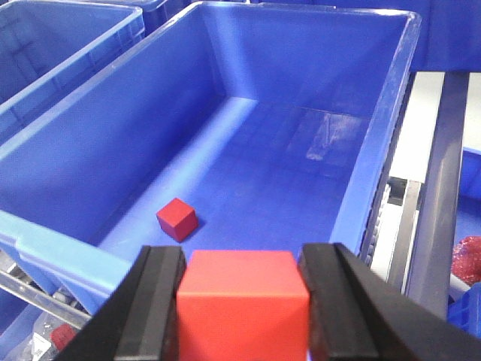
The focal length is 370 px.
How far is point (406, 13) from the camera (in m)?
0.50
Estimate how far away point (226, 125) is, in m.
0.65
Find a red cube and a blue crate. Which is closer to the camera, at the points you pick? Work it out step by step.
Red cube: at (177, 218), depth ≈ 46.1 cm
Blue crate: at (57, 43), depth ≈ 75.6 cm
Compare the depths: 46.1 < 75.6
Answer: red cube
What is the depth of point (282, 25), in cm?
57.3
